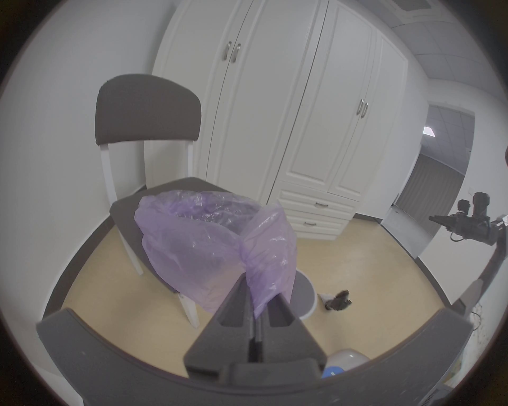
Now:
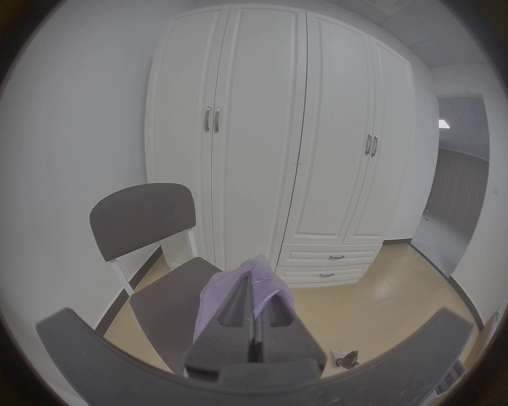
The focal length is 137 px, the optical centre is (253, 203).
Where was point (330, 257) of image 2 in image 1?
[316, 203]
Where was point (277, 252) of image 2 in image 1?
[269, 189]
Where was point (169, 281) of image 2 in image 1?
[163, 190]
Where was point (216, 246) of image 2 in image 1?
[208, 178]
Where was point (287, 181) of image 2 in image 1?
[288, 118]
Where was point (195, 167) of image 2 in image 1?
[204, 89]
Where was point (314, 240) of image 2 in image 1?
[304, 182]
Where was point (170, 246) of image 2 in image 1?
[157, 179]
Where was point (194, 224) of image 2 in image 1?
[197, 136]
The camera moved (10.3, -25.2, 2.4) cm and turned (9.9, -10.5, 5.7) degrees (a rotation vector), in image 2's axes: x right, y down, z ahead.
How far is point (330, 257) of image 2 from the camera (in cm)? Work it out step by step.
Match in image 1: (316, 203)
Lens distortion: too large to triangulate
Estimated depth ~ 79.3 cm
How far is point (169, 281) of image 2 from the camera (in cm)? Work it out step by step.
Match in image 1: (163, 190)
Lens distortion: too large to triangulate
Estimated depth ~ 44.5 cm
